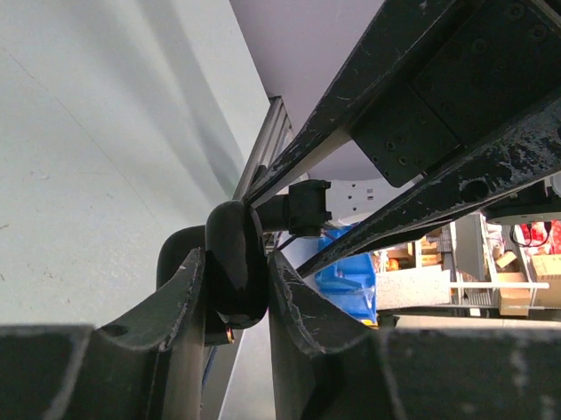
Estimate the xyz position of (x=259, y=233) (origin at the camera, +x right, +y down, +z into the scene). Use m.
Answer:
(-0.009, 0.009, 0.151)

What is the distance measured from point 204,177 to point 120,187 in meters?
0.169

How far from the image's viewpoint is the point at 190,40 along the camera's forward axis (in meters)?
0.533

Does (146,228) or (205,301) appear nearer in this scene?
(205,301)

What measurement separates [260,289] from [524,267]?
458.8 cm

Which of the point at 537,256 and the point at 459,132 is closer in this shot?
the point at 459,132

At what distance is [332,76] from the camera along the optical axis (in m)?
0.791

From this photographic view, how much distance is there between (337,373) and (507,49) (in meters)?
0.137

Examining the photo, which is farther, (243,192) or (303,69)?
(303,69)

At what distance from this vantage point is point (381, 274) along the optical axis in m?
4.065

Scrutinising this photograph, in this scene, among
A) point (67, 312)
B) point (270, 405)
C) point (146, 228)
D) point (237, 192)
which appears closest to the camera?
point (67, 312)

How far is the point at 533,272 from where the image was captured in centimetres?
390.4

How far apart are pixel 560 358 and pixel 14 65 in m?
0.369

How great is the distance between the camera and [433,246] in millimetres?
4325

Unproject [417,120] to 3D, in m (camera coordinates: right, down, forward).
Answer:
(0.060, -0.040, 0.176)

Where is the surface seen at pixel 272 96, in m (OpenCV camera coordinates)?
(-0.020, -0.251, 0.847)

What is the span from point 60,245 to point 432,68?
0.306m

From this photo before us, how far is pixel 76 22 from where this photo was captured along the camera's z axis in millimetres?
346

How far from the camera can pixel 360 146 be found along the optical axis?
0.208 m

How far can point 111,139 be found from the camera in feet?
1.238

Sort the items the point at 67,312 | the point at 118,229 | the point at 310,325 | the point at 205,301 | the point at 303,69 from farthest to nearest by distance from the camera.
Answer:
the point at 303,69
the point at 118,229
the point at 67,312
the point at 205,301
the point at 310,325

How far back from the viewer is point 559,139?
0.422 feet
